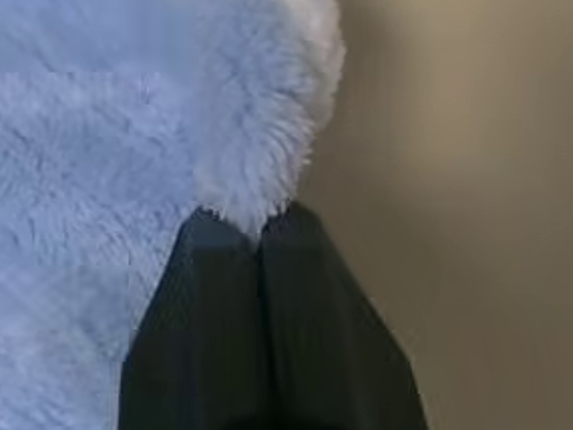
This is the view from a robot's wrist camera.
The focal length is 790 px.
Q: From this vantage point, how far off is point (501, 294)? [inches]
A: about 7 inches
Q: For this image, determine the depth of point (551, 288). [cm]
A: about 18 centimeters
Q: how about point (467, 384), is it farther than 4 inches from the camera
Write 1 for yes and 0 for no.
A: 1
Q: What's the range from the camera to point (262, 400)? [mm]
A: about 86 millimeters
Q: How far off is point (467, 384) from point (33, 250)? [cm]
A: about 9 centimeters
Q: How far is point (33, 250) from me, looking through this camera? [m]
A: about 0.15 meters
